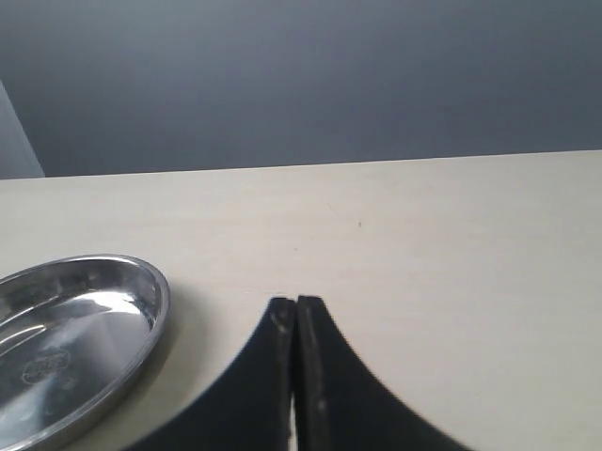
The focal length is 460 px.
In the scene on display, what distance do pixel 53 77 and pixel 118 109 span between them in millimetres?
140

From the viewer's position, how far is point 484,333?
338 mm

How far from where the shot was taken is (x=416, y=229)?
1.530ft

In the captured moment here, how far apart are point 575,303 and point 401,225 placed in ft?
0.559

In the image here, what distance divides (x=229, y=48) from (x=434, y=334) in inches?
24.90

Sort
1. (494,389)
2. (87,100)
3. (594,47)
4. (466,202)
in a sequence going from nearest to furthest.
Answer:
(494,389) → (466,202) → (594,47) → (87,100)

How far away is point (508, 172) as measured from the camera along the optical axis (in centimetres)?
55.0

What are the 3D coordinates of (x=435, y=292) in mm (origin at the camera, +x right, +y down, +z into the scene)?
(111, 70, 381)

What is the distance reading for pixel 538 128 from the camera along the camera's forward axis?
0.770 meters

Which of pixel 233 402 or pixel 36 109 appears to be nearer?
pixel 233 402

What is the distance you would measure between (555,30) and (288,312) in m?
0.747

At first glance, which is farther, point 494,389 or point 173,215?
point 173,215

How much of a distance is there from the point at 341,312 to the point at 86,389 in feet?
0.643

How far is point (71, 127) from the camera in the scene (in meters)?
0.996

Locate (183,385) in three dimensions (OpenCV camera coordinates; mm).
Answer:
(-82, 127, 330)

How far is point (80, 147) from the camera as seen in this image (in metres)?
1.031

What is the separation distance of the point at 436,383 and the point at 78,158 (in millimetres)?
979

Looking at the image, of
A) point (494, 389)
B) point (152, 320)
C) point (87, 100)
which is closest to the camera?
point (494, 389)

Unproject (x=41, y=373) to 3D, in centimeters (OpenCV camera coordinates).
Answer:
(-19.5, 12.6, 35.4)

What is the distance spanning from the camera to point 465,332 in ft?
1.121

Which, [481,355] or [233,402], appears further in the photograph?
[481,355]

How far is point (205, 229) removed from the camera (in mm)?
523

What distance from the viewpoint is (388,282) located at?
400mm
